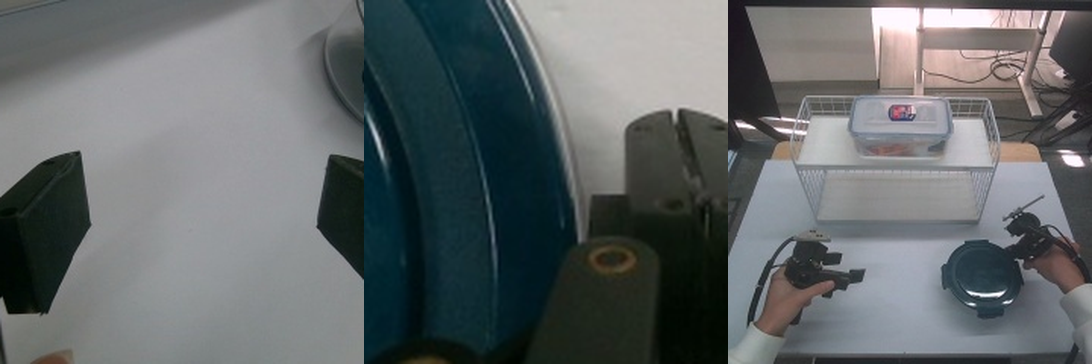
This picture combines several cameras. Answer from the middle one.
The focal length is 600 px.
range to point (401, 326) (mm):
114
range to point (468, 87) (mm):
105
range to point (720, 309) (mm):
80
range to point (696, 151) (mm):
93
